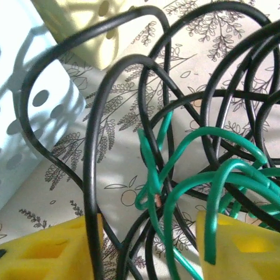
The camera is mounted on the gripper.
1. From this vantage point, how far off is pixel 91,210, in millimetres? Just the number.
62
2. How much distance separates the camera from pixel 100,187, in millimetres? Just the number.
120
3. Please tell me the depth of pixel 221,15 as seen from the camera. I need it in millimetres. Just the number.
137
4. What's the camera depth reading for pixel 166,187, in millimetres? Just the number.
103
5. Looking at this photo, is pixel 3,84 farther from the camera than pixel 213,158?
No.
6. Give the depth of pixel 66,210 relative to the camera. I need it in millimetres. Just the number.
119
